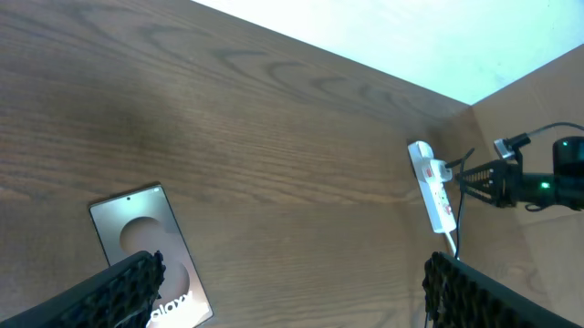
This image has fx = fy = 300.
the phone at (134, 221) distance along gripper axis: 0.19 m
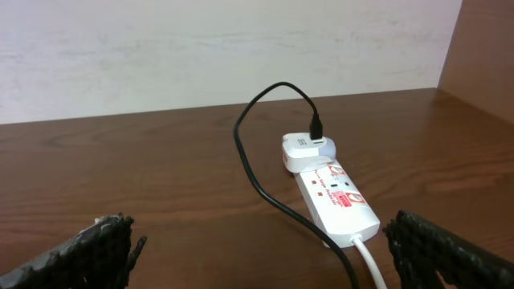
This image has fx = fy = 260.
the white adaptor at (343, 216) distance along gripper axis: 0.15 m
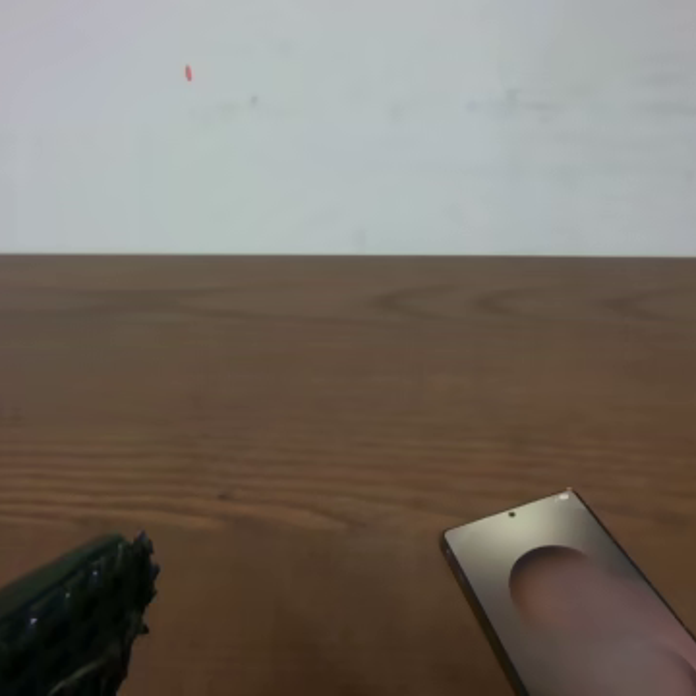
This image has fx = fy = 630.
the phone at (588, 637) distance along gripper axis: 0.11 m
